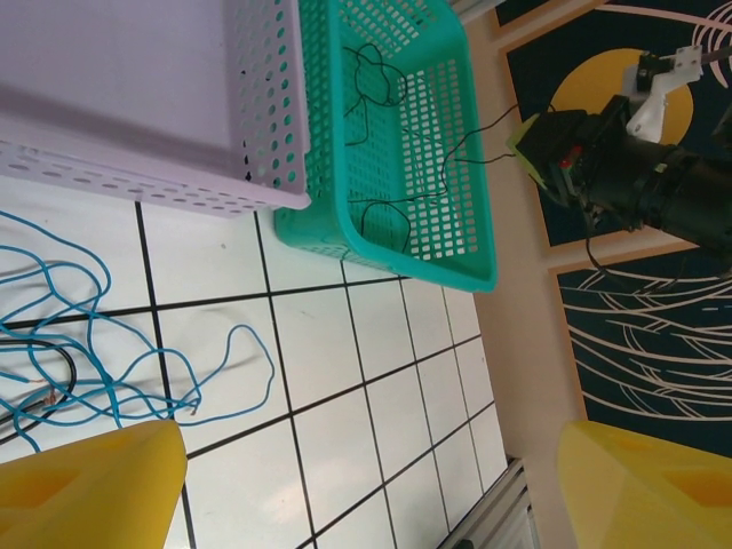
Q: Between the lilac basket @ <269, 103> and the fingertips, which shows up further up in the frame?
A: In the frame, the lilac basket @ <269, 103> appears further up.
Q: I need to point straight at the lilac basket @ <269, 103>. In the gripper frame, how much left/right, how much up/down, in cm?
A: The gripper should go 7.6 cm left and 3.8 cm up.
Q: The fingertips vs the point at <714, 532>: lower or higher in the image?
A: In the image, the fingertips appear higher than the point at <714, 532>.
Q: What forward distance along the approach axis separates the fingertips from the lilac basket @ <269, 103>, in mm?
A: 299 mm in the pointing direction.
